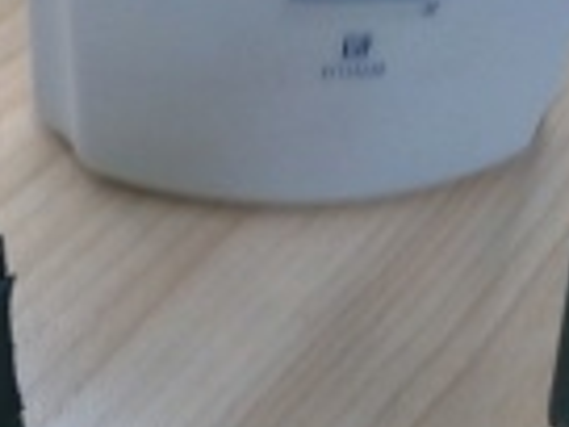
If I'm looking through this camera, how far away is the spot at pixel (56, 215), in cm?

17.1 centimeters

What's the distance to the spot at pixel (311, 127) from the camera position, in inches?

6.3 inches

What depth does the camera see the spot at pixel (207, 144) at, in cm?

16.2 centimeters

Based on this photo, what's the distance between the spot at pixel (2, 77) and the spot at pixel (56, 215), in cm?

3.8 centimeters

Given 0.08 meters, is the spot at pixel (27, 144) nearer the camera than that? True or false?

False

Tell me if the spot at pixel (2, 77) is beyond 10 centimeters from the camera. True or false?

True

